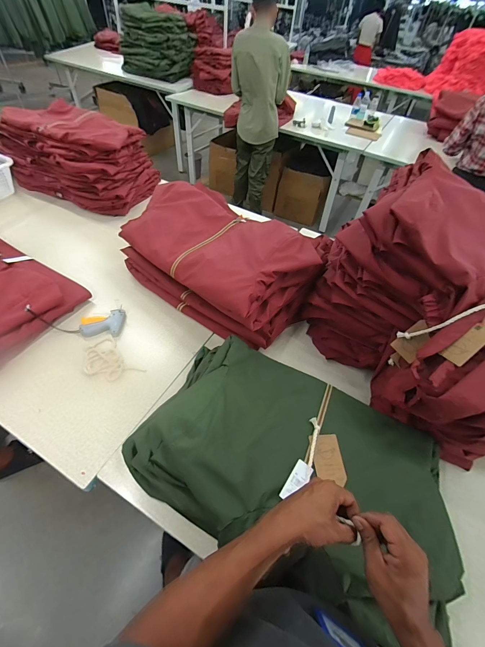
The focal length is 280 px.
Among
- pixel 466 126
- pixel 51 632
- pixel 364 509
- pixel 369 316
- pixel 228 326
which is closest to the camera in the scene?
pixel 364 509

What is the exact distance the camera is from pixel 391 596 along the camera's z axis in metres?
0.342

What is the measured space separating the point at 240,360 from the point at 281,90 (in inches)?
80.58

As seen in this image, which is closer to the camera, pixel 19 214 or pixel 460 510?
pixel 460 510

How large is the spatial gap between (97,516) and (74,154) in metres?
1.452

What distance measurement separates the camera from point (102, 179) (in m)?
1.105

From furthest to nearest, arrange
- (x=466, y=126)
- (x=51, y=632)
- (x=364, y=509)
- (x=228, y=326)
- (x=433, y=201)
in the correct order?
(x=466, y=126) > (x=51, y=632) > (x=228, y=326) > (x=433, y=201) > (x=364, y=509)

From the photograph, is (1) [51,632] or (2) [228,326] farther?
(1) [51,632]

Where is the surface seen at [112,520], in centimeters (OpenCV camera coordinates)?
(-54.1, 82.1, 119.0)

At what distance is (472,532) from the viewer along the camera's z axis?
605mm

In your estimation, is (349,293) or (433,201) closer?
(433,201)

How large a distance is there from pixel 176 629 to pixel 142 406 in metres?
0.468

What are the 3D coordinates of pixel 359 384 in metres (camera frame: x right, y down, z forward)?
(0.325, 0.169, 0.794)

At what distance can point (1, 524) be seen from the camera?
1.125 metres

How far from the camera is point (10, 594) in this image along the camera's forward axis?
3.354 feet

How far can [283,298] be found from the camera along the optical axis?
2.483 ft

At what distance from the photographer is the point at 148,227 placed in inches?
33.19

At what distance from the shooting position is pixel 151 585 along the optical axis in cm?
106.9

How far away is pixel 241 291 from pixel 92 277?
1.960 feet

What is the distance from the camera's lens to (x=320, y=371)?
811mm

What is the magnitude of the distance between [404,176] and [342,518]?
0.783 metres

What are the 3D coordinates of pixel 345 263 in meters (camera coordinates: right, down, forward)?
(0.267, -0.155, 0.739)

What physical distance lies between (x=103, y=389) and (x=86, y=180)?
83.9 cm
